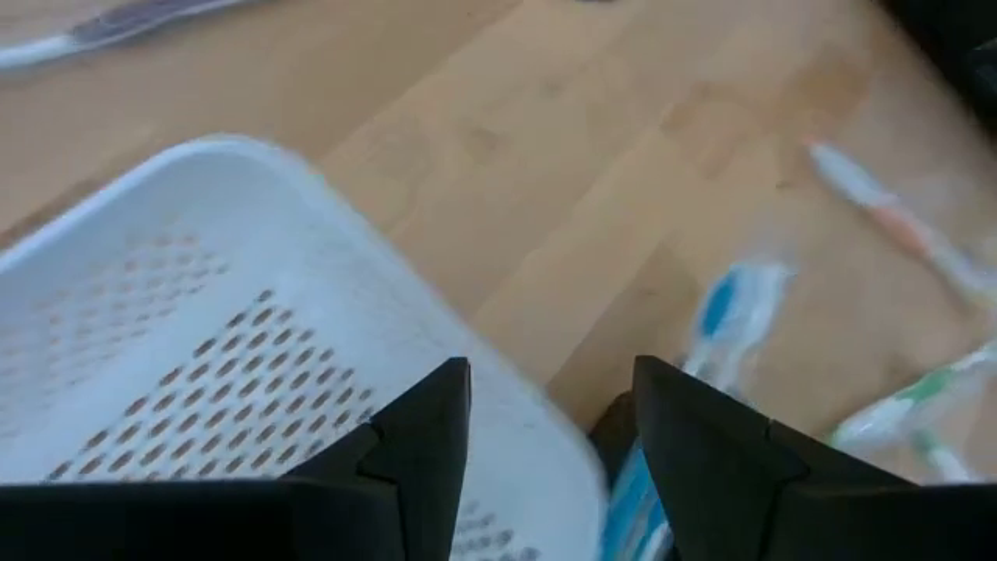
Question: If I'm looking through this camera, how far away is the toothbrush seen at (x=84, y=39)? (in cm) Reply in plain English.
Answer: Relative to the camera, the toothbrush seen at (x=84, y=39) sits at a depth of 18.8 centimetres.

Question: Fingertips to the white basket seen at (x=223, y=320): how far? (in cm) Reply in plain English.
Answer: The separation between the fingertips and the white basket measures 13.7 centimetres.

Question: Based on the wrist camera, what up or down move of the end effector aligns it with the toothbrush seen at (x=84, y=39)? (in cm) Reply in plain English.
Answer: From the hand camera's perspective, the toothbrush seen at (x=84, y=39) is offset from the gripper centerline by 7.8 centimetres up.

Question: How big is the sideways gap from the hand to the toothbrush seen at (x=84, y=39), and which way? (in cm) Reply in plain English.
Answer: The left/right displacement of the toothbrush seen at (x=84, y=39) relative to the tool tip is 16.8 centimetres left.

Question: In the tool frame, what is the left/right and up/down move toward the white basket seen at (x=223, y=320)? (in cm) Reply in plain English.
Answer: The in-plane displacement from the gripper axis to the white basket seen at (x=223, y=320) amounts to 11.4 centimetres left and 2.0 centimetres down.

